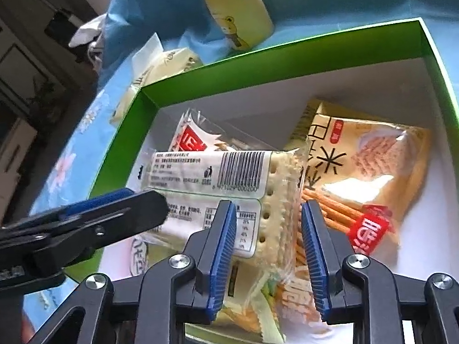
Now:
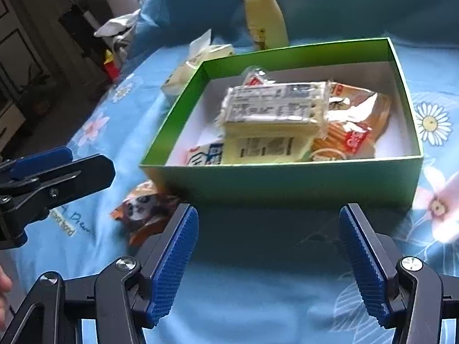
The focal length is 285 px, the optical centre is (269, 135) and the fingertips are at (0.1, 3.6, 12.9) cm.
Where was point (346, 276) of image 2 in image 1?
out of view
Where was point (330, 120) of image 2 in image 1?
[320, 196]
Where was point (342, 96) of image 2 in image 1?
[342, 145]
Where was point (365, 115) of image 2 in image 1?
[386, 184]
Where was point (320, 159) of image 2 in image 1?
[298, 288]
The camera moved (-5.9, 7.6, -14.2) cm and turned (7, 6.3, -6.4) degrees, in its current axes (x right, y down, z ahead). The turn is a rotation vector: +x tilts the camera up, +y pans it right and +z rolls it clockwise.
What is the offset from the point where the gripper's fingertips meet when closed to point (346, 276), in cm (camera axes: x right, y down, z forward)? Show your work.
Same point in image 1: out of view, so can't triangulate
Depth by eye ~ 20.9 cm
Right of the camera ~ 6.4 cm
Down from the camera ~ 11.7 cm
From the fingertips = (right, down, depth) - fingertips = (6.4, 11.7, 20.9) - (0.1, 3.6, 12.9) = (6.3, 8.1, 8.0) cm
Would the fingertips close on that exact spot? no
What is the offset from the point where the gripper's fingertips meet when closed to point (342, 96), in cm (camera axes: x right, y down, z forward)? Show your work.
Same point in image 1: (342, 145)
Lens distortion: small
Corrected for the turn = (342, 145) rotated by (-7, -6.3, 6.4) degrees = (307, 186)
Disparity in y = 186 - 96 = 90 px
Pixels from centre = 186 - 135 = 51 px
Depth = (focal length * move down - pixels from centre * move ahead) / disparity = (285 * 7.6 - 51 * (-14.2)) / 90 = (2166 - (-724.2)) / 90 = 2890.2 / 90 = 32.1 cm
Right of the camera ~ 8.5 cm
Down from the camera ~ -4.5 cm
From the fingertips = (right, down, depth) - fingertips = (8.5, -4.5, 32.1) - (0.1, 3.6, 12.9) = (8.4, -8.1, 19.2) cm
Would the fingertips close on that exact spot? no
